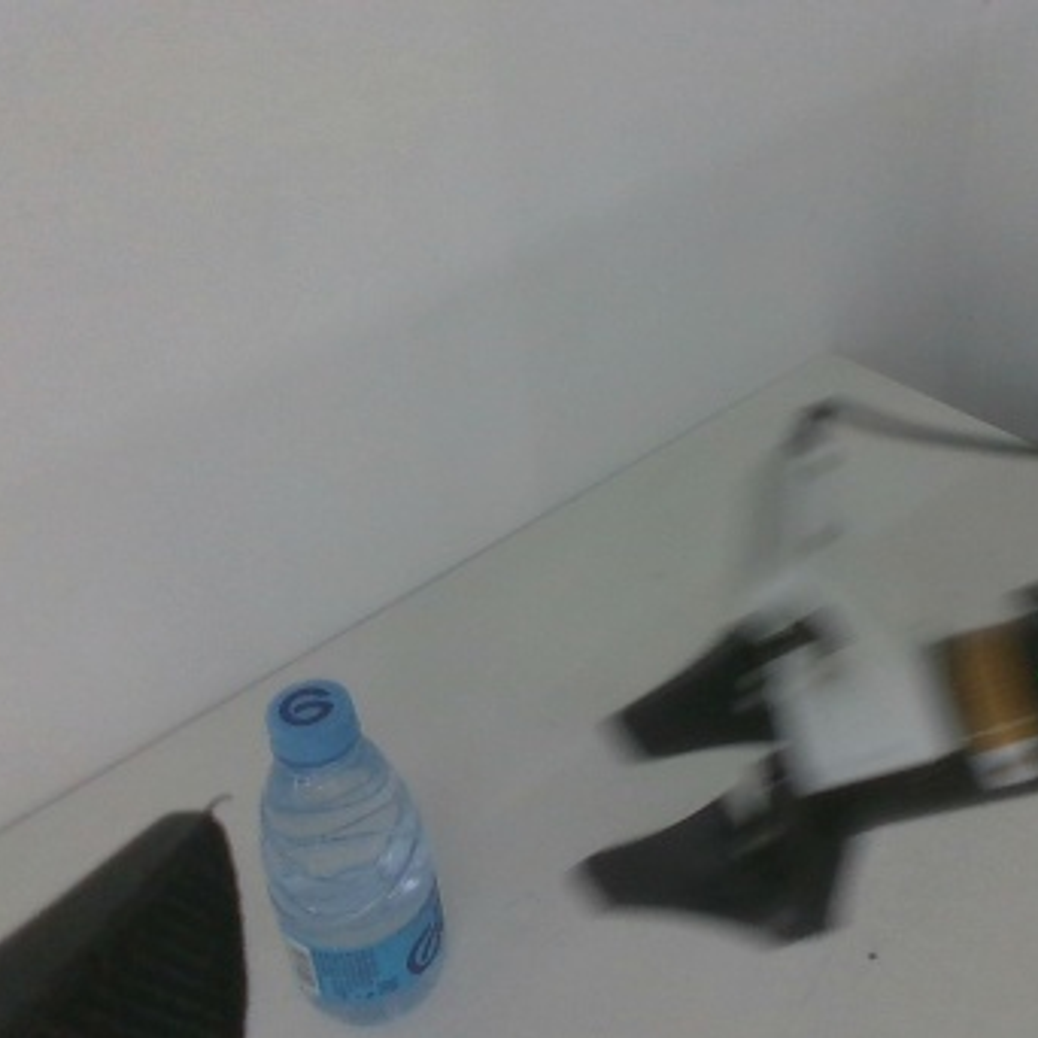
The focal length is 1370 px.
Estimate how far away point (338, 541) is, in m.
0.707
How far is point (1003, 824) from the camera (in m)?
0.626
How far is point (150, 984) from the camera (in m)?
0.099
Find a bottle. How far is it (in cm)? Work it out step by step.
Position in the image: (350, 893)
Edge pixels: (265, 872), (423, 827)
Size in pixels = √((423 − 265)² + (872 − 827)²) = 164 px
Physical size ≈ 5.9 cm
Depth = focal length × physical size / size in pixels = 1370 × 5.9 / 164 = 49.3 cm
